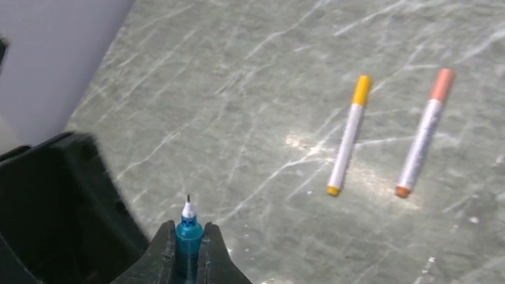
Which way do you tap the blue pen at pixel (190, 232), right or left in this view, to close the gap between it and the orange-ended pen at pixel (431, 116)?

Right.

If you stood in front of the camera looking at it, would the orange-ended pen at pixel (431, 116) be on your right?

No.

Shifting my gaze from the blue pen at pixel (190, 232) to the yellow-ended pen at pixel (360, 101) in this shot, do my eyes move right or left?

Right.

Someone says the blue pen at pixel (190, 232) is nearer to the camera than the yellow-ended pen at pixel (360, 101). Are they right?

Yes.

